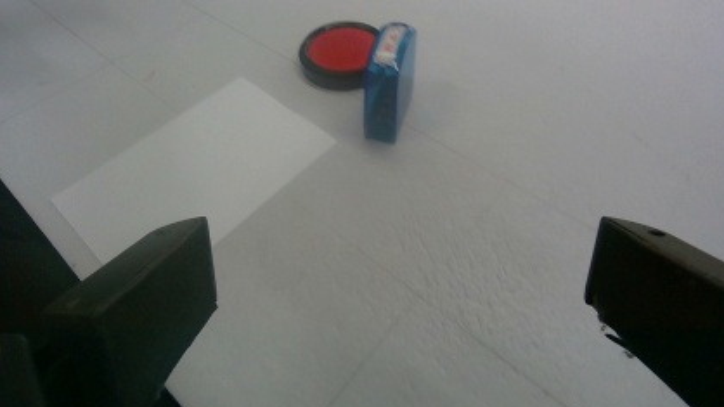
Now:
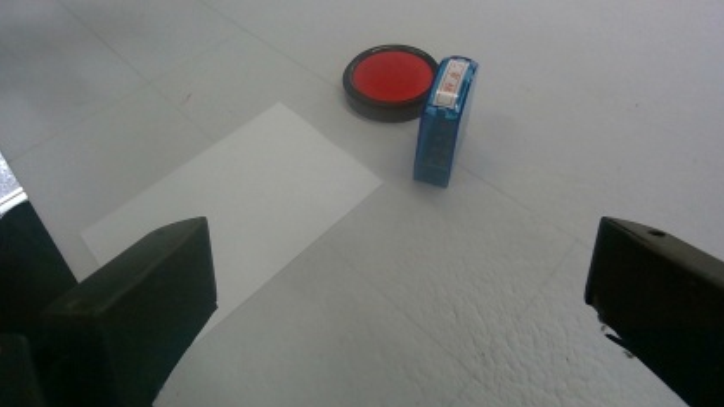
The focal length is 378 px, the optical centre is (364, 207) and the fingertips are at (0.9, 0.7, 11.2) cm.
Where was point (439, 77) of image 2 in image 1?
[379, 40]
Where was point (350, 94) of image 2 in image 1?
[306, 66]
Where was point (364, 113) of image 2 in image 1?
[319, 83]
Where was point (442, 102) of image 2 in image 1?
[382, 60]
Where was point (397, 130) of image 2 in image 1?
[349, 97]
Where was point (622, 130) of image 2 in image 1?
[549, 90]
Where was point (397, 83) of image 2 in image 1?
[348, 55]
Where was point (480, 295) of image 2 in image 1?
[424, 230]
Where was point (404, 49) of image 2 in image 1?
[354, 25]
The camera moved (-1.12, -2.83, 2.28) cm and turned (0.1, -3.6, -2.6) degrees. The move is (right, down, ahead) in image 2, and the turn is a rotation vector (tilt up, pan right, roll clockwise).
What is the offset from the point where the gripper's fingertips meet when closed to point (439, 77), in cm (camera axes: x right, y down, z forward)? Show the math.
In image 1: (379, 40)
Lens distortion: small
With the camera's turn undone = (379, 40) rotated by (-0.1, 3.6, 2.6) degrees = (410, 41)
Shift in y = 41 − 77 = -36 px
Pixels from centre = 41 − 207 = -166 px
Depth = (focal length × move down − pixels from centre × move ahead) / shift = (378 × (-2.83) − (-166) × 2.28) / (-36) = (-1069.74 − (-378.48)) / (-36) = -691.26 / (-36) = 19.2 cm
Right of the camera = (x − centre x) × depth / focal length = (439 − 364) × 19.2 / 378 = 3.8 cm
Down from the camera = (y − centre y) × depth / focal length = (77 − 207) × 19.2 / 378 = -6.6 cm
From the fingertips = (right, down, depth) − fingertips = (3.8, -6.6, 19.2) − (0.9, 0.7, 11.2) = (2.9, -7.3, 8.0) cm
Would closing now pinch that exact spot? no
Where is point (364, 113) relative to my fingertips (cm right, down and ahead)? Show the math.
In image 1: (319, 83)
Lens distortion: small
With the camera's turn undone = (319, 83) rotated by (-0.1, 3.6, 2.6) degrees = (349, 83)
Shift in y = 83 − 113 = -30 px
Pixels from centre = 83 − 207 = -124 px
Depth = (focal length × move down − pixels from centre × move ahead) / shift = (378 × (-2.83) − (-124) × 2.28) / (-30) = (-1069.74 − (-282.72)) / (-30) = -787.02 / (-30) = 26.2 cm
Right of the camera = (x − centre x) × depth / focal length = (364 − 364) × 26.2 / 378 = 0.0 cm
Down from the camera = (y − centre y) × depth / focal length = (113 − 207) × 26.2 / 378 = -6.5 cm
From the fingertips = (right, down, depth) − fingertips = (0.0, -6.5, 26.2) − (0.9, 0.7, 11.2) = (-0.9, -7.2, 15.0) cm
Would closing now pinch that exact spot? no
